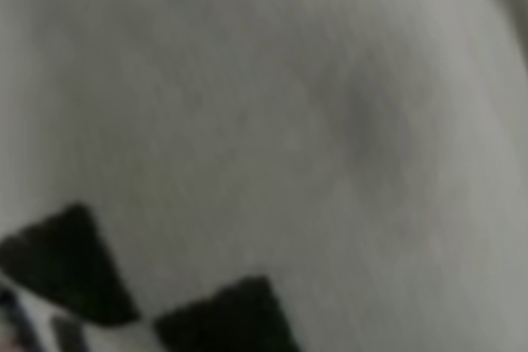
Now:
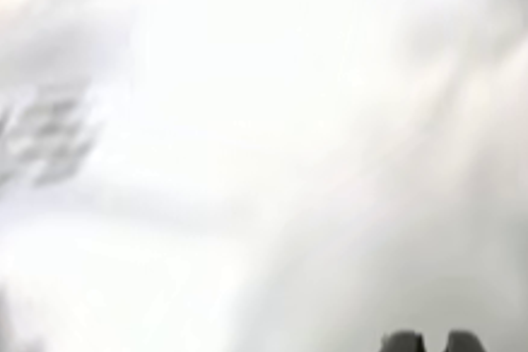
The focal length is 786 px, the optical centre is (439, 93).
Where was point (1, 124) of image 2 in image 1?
out of view
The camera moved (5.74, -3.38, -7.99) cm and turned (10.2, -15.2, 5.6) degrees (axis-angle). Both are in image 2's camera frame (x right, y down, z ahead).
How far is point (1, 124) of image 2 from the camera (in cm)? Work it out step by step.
Match in image 1: out of view, so can't triangulate
Depth ≈ 14.2 cm
